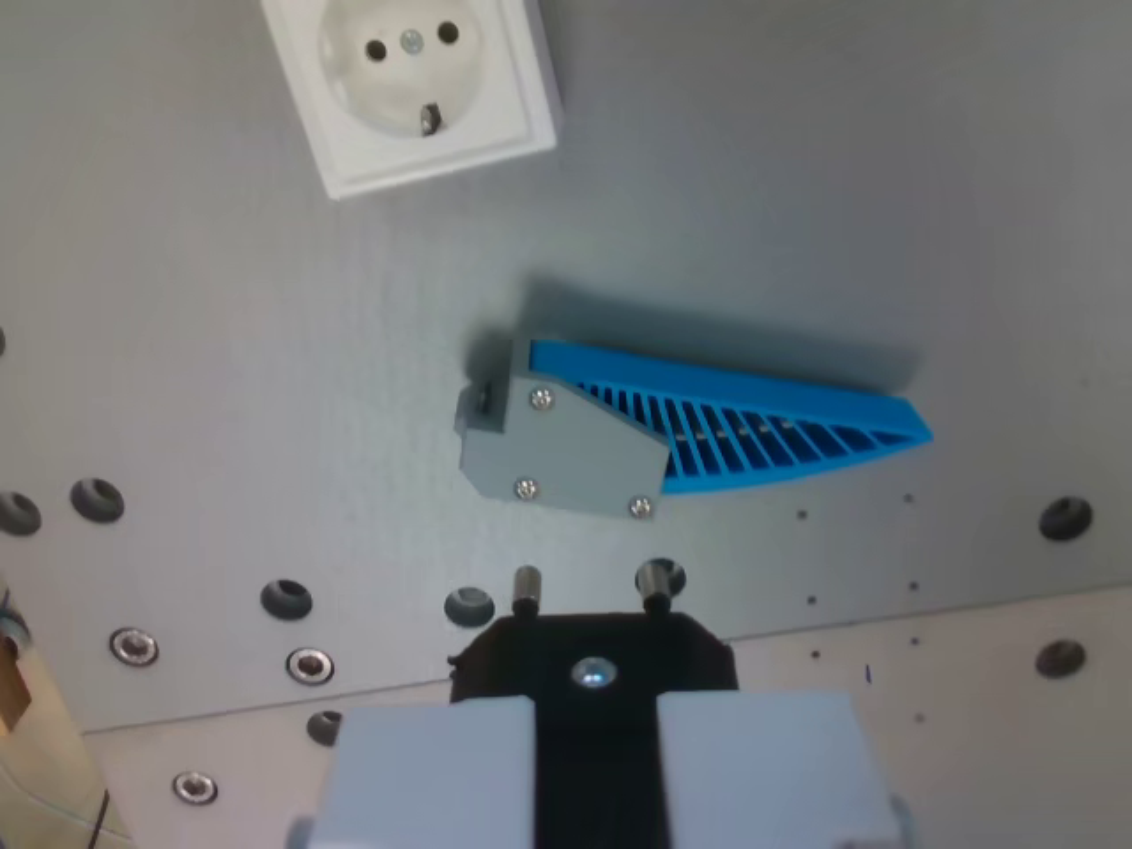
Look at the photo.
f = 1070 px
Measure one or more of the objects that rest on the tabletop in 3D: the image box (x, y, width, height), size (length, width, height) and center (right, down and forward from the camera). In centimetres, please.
- blue gray fin gripper finger: [462, 340, 470, 178]; [13.5, 4.0, 4.2]; [3.8, 0.2, 33.8] cm

